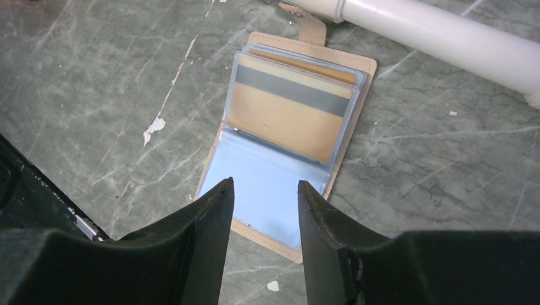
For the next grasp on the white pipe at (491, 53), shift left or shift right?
Right

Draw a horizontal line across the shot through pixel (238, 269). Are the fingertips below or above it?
Above

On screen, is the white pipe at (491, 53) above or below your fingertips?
Above

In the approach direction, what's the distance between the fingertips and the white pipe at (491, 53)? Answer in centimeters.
Around 6 centimeters

